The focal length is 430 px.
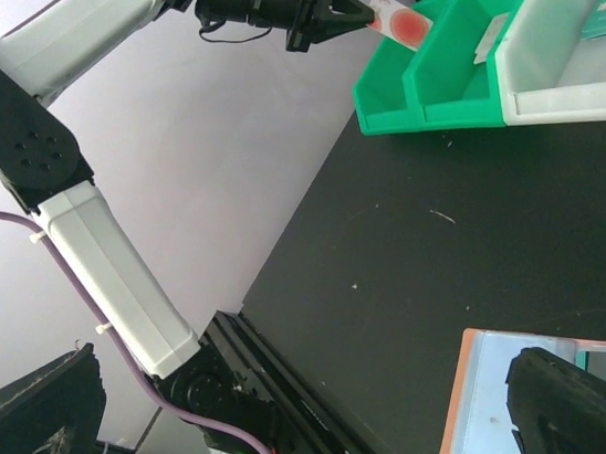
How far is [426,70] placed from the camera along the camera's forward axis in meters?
0.499

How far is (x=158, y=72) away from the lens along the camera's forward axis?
2.174 ft

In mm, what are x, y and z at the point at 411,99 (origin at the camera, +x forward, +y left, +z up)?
(508, -128, 149)

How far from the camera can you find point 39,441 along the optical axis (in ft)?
0.244

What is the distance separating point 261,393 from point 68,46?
424 mm

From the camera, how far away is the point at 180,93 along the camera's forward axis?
2.239 ft

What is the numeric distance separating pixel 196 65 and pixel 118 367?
1.685ft

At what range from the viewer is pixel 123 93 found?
64.6 cm

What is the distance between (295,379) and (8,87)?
0.412 metres

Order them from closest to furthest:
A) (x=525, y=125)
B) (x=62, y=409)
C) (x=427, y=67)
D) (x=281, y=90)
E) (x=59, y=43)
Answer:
(x=62, y=409) < (x=59, y=43) < (x=525, y=125) < (x=427, y=67) < (x=281, y=90)

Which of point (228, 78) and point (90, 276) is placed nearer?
point (90, 276)

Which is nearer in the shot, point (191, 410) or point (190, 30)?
point (191, 410)

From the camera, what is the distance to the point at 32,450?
0.073 metres

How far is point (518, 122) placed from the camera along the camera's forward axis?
1.310 feet

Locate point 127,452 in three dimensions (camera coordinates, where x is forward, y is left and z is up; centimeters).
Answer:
(73.7, 30.3, -38.9)

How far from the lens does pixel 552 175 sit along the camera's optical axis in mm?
379

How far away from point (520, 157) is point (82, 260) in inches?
16.36

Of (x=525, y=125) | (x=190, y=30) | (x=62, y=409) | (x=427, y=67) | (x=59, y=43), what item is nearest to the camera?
(x=62, y=409)

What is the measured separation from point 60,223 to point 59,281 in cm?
34.0

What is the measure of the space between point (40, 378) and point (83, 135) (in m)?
0.644

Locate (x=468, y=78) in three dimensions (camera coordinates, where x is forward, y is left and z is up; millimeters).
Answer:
(526, -201, 180)

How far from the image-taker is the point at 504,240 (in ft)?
1.262

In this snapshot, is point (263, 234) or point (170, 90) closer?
point (170, 90)
